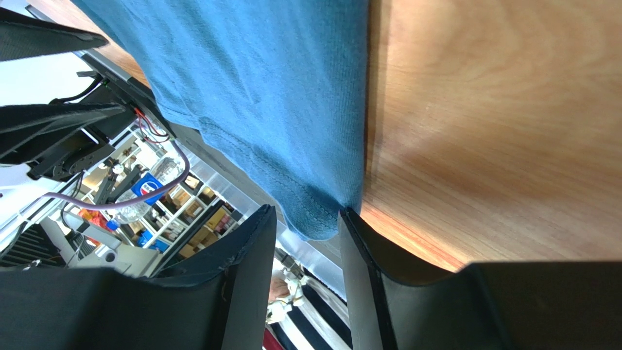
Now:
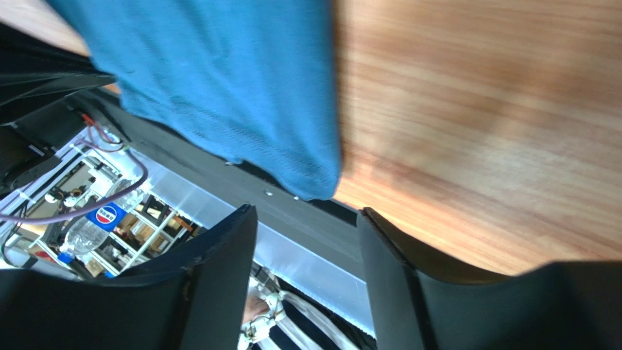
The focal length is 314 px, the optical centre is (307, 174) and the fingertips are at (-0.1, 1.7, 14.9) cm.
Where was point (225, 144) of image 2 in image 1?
[247, 169]
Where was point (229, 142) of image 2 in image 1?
[251, 169]
